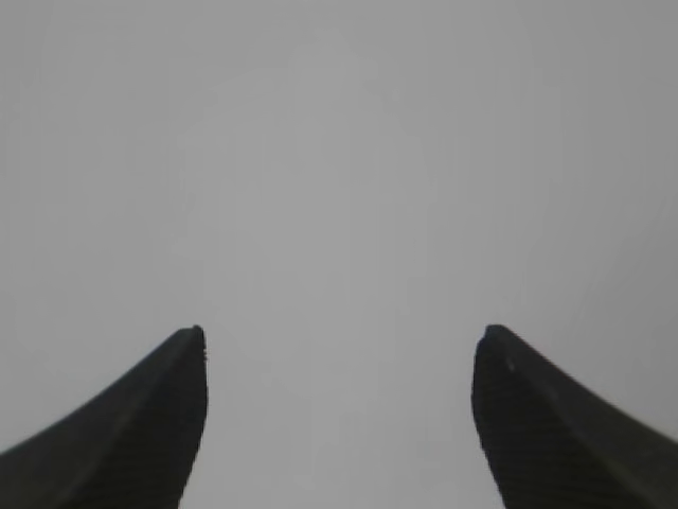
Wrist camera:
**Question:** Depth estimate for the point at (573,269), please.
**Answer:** 461 millimetres

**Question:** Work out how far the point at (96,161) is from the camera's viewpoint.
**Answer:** 462 millimetres

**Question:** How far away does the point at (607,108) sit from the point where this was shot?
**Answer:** 441 millimetres

